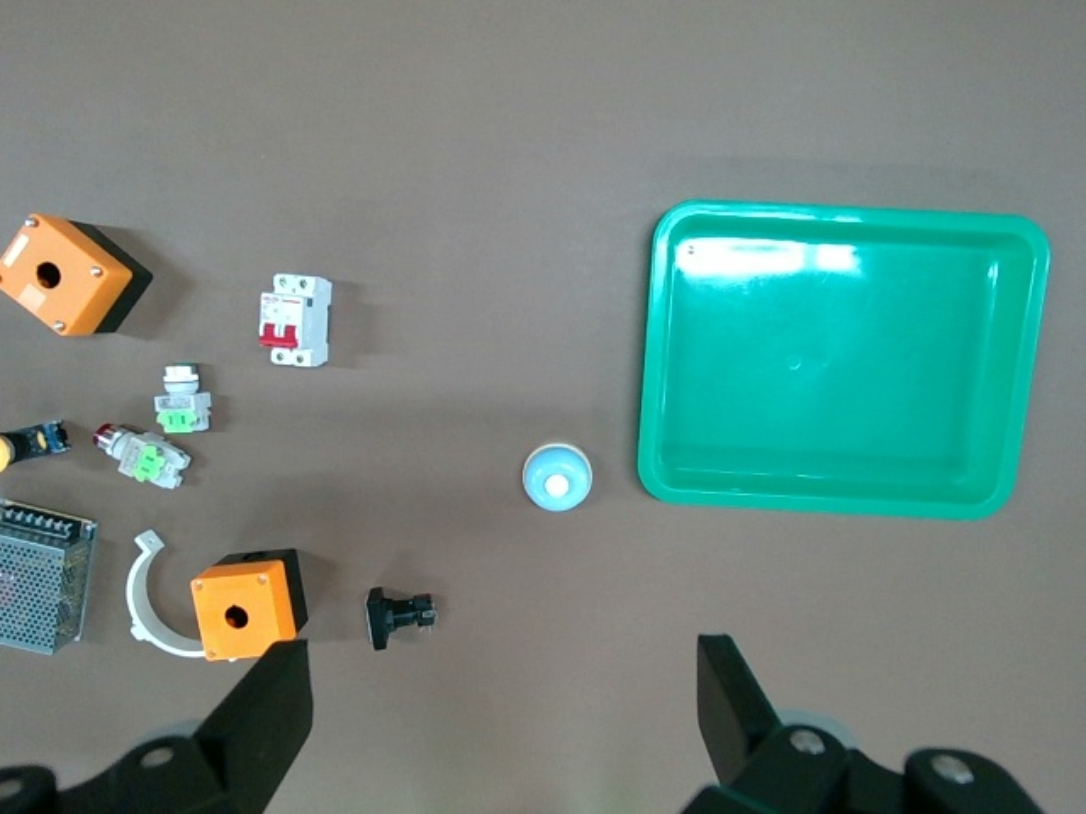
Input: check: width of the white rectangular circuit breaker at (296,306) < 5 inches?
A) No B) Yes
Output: B) Yes
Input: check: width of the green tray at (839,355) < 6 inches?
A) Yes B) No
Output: B) No
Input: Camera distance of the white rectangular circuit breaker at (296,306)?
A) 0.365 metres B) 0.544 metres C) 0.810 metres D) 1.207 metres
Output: B) 0.544 metres
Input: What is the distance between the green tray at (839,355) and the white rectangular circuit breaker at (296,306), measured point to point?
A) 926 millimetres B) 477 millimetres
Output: B) 477 millimetres
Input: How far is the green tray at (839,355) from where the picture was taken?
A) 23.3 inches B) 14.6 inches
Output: A) 23.3 inches
